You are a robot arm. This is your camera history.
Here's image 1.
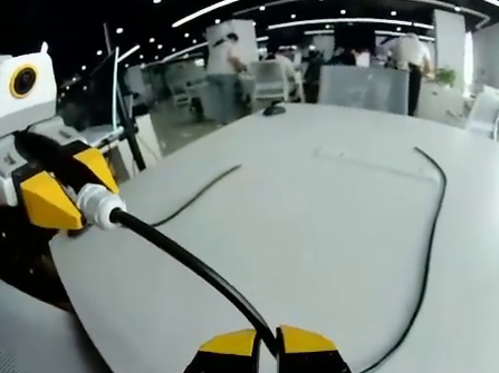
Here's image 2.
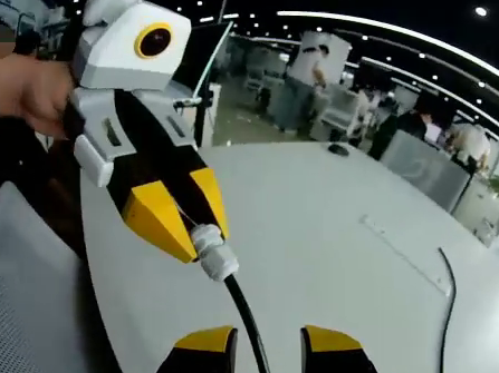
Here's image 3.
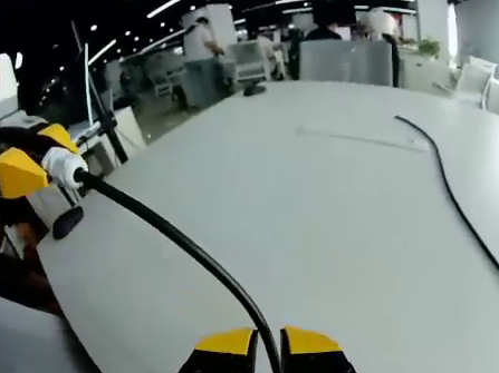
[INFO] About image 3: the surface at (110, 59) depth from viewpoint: 4.01 m
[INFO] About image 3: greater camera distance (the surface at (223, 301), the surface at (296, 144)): the surface at (296, 144)
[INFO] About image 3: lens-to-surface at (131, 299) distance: 0.25 m
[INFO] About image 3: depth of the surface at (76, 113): 0.58 m
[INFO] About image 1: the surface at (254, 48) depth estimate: 4.48 m
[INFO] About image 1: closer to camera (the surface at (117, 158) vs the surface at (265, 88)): the surface at (117, 158)
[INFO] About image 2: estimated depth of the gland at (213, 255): 0.12 m
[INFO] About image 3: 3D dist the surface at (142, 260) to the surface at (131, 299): 0.06 m
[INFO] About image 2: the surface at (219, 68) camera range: 4.80 m
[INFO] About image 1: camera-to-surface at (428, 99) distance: 2.32 m
